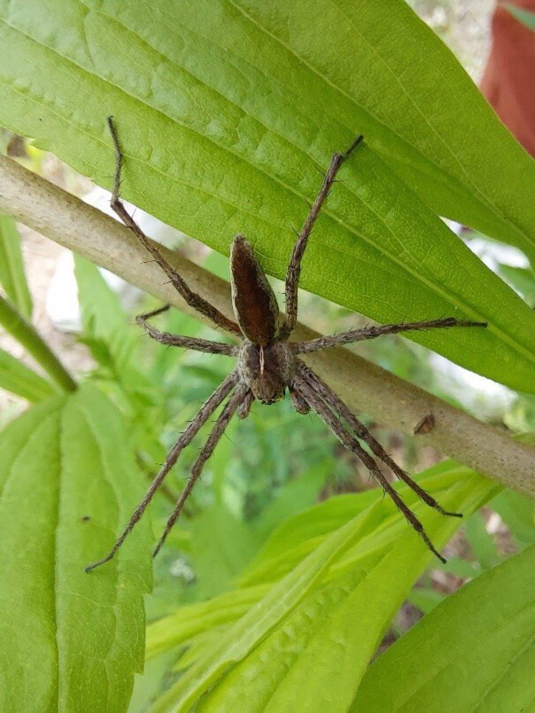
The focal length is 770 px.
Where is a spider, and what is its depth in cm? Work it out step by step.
Position in the image: (267, 359)
Endpoints: (111, 117), (442, 559)
Size in the image = sqrt((442 - 111)^2 + (559 - 117)^2) = 552 px
Real size ≈ 4.3 cm
Depth = focal length * real size / size in the image = 770 * 4.3 / 552 = 6.0 cm
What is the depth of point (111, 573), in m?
0.046
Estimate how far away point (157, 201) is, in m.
0.043
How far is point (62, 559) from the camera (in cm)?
4.7
